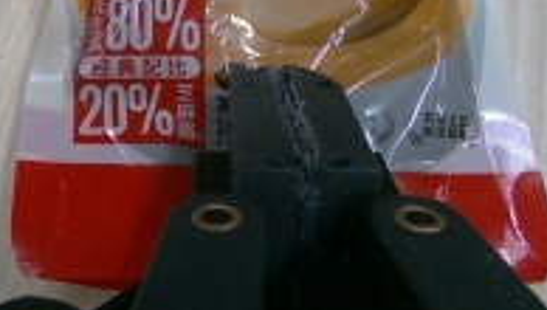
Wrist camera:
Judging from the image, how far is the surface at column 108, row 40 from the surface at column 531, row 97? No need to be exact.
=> 8 centimeters
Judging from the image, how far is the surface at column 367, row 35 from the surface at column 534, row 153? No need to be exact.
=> 4 centimeters
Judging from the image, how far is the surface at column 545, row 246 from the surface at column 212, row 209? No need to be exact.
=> 7 centimeters
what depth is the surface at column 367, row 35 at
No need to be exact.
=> 11 centimeters
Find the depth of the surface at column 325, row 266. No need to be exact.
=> 8 centimeters
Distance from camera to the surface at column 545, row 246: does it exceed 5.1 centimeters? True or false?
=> true
